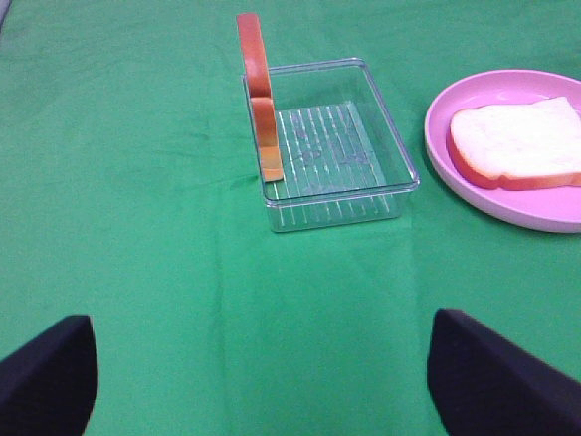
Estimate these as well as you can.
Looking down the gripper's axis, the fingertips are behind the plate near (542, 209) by 0.310m.
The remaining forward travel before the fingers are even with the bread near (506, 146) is 0.352m.
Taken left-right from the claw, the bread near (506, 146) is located 0.236m right.
